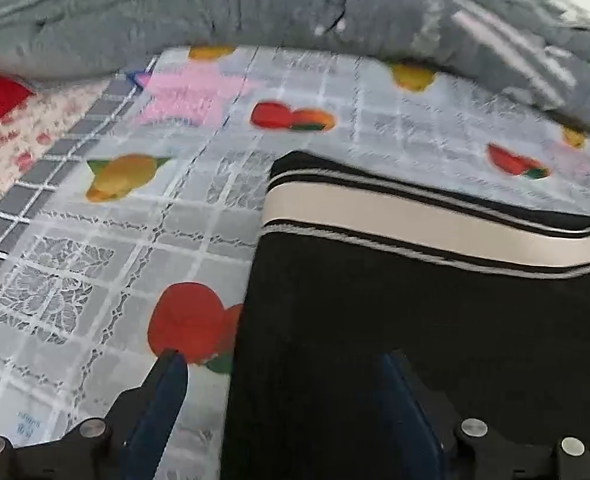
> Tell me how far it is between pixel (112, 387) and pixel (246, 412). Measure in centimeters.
7.3 cm
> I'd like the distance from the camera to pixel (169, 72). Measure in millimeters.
381 mm
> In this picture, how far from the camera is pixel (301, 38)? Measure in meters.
0.413 m
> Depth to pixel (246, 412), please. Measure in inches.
5.3 in
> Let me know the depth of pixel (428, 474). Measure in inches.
2.6 in
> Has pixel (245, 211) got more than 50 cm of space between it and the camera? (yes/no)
no
